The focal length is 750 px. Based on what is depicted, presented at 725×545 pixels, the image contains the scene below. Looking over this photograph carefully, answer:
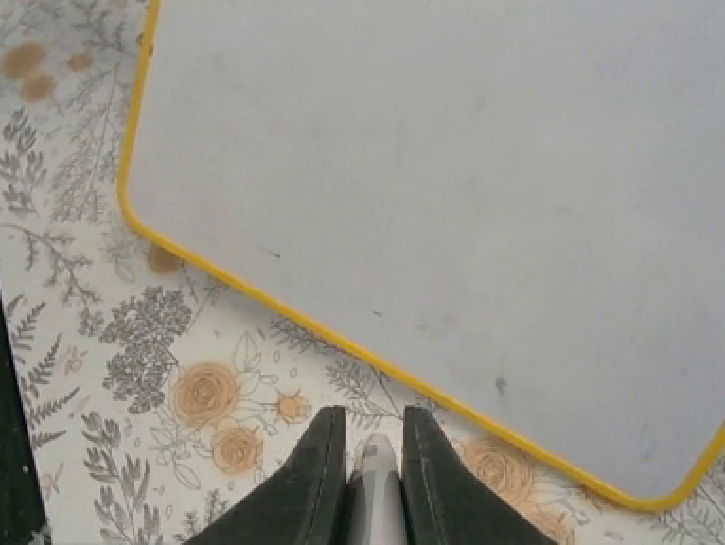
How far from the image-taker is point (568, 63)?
31.2 centimetres

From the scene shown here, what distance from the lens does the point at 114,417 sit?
1.436ft

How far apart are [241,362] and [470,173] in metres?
0.184

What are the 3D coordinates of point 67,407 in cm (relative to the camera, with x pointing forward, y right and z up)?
(44.7, -17.8, -8.2)

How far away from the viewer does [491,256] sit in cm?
34.5

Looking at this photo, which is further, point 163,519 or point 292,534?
point 163,519

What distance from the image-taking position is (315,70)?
1.184 feet

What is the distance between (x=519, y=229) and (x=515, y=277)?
0.073ft

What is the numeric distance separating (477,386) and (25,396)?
0.281 meters

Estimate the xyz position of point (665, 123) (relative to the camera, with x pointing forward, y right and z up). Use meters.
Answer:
(0.301, 0.123, 0.060)

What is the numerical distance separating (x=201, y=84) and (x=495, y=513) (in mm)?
339

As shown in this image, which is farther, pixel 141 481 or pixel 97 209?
pixel 97 209

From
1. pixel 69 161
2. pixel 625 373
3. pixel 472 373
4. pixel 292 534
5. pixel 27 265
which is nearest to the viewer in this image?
pixel 292 534

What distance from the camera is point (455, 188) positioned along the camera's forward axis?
0.345 metres

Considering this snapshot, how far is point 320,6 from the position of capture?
35.3 centimetres

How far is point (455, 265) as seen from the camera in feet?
1.161

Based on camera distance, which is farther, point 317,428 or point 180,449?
point 180,449

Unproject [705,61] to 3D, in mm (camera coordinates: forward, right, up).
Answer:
(291, 133, 82)

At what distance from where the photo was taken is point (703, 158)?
29.7 cm

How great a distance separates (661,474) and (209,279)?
289mm

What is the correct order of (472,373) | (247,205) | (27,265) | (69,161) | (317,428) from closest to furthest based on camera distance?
(317,428) → (472,373) → (247,205) → (27,265) → (69,161)

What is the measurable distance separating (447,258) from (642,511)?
15.7 cm

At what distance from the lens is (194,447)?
1.371 feet
